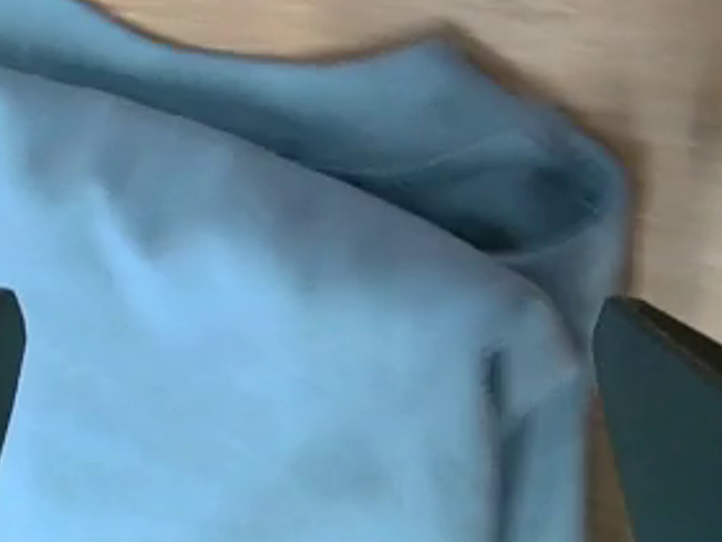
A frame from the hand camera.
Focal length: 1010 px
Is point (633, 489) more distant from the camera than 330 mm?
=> no
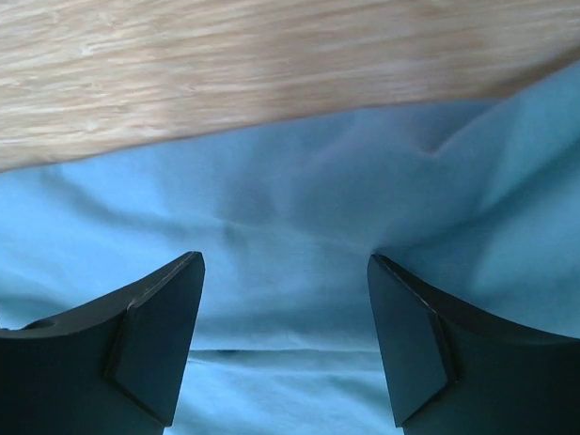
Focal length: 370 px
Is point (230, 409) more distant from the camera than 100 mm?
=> yes
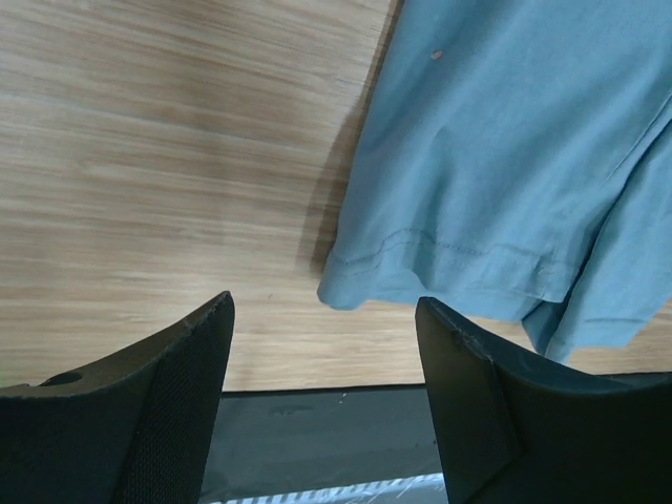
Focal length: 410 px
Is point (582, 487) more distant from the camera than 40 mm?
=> yes
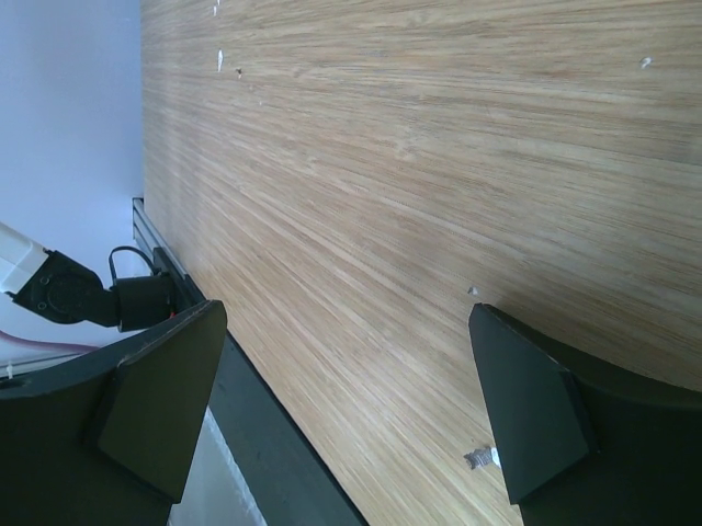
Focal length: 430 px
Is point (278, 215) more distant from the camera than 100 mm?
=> yes
